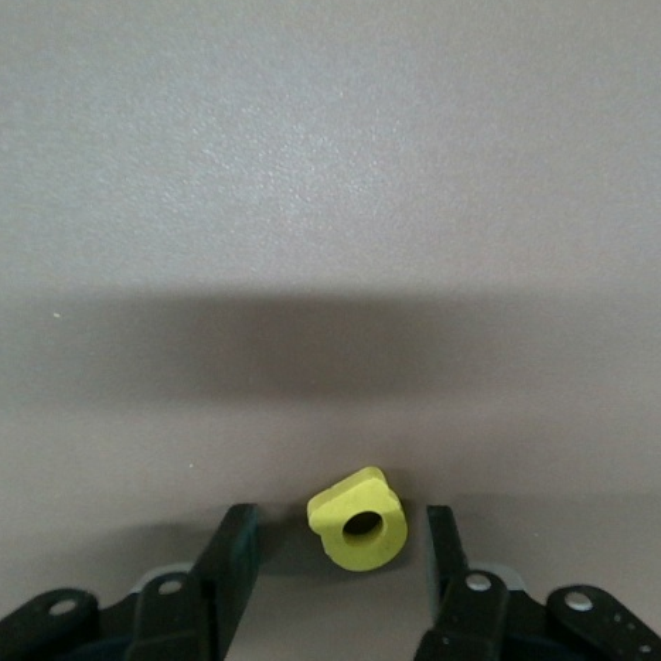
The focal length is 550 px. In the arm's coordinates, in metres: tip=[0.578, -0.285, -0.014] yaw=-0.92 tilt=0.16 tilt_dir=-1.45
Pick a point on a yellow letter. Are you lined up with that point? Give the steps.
Yellow letter: at (358, 524)
Going straight down, the gripper lands at: (340, 534)
Error right in the picture ≈ 0.005 m
Error up in the picture ≈ 0.006 m
Picture right, in the arm's axes = (cos(yaw), sin(yaw)) = (cos(-0.92), sin(-0.92)) = (0.606, -0.796)
Picture up, in the arm's axes = (-sin(yaw), cos(yaw)) = (0.796, 0.606)
Move = error right * picture right + error up * picture up = 0.005 * (0.606, -0.796) + 0.006 * (0.796, 0.606) = (0.008, 0.000) m
Target = tip + move = (0.578, -0.285) + (0.008, 0.000) = (0.586, -0.285) m
Distance to move = sqrt(0.008^2 + 0.000^2) = 0.008 m
Lined up (within 0.02 m)? 0.008 < 0.02, so yes
